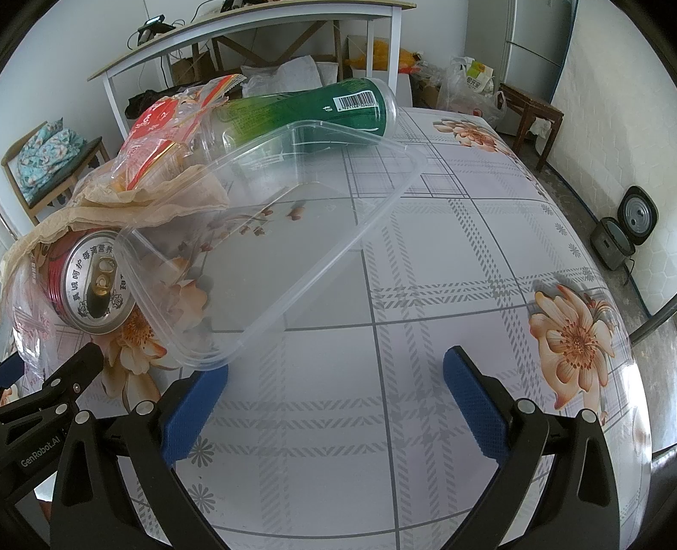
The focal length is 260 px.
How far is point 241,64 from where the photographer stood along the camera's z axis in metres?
1.322

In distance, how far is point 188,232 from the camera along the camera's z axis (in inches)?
6.47

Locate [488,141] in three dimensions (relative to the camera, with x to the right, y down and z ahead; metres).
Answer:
(0.185, -0.164, 0.253)

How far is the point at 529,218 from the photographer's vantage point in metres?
0.172

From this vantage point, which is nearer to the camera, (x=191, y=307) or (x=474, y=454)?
(x=474, y=454)

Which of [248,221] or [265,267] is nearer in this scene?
[265,267]

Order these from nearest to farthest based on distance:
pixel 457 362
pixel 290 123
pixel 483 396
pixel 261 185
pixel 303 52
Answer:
pixel 483 396, pixel 457 362, pixel 290 123, pixel 261 185, pixel 303 52

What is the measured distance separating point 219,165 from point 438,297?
151 millimetres

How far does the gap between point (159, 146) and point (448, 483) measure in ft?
0.775

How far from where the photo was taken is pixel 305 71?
3.441 feet

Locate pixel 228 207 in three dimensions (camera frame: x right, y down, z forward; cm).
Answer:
(-8.1, -5.0, 17.8)

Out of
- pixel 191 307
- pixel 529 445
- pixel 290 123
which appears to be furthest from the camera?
pixel 290 123

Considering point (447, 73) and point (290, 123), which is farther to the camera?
point (447, 73)

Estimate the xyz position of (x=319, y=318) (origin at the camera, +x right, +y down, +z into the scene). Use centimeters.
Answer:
(-0.9, 2.1, 12.7)

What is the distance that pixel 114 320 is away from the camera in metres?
0.113

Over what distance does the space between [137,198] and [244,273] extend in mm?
76

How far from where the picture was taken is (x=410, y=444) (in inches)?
3.61

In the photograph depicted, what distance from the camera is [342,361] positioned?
0.115 m

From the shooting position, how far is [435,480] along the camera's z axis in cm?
8.1

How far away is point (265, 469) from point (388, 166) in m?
0.225

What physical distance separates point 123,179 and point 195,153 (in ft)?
0.166

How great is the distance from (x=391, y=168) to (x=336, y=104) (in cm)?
7.2

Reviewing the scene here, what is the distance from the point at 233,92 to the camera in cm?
93.8
